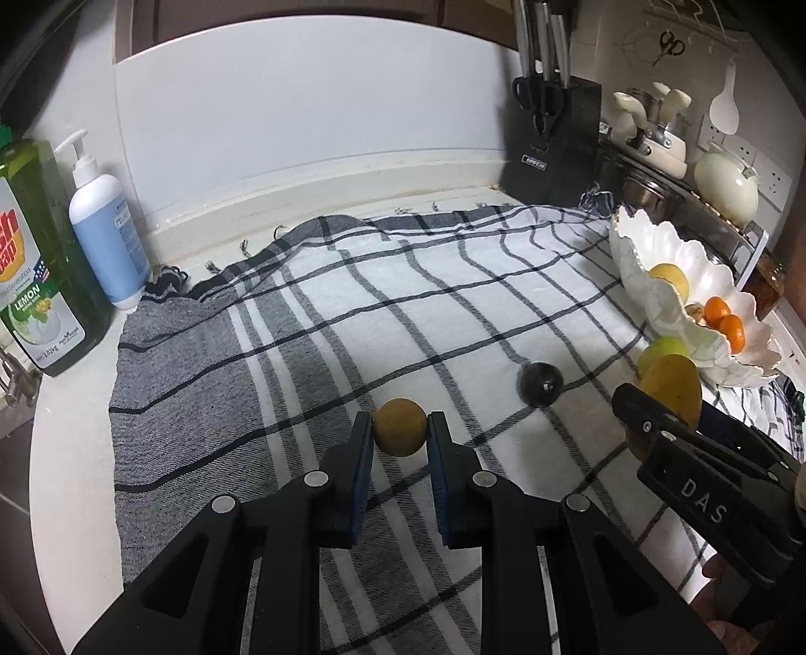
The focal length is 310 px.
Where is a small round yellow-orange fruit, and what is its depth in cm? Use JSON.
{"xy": [401, 421], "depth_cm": 10.9}
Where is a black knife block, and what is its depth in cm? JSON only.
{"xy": [555, 174], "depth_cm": 35.1}
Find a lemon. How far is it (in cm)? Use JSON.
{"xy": [659, 269], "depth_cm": 23.0}
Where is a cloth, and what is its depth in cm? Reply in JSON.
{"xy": [245, 374], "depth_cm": 18.6}
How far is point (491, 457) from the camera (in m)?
0.159
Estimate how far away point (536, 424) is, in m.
0.174
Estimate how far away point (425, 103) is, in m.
0.313
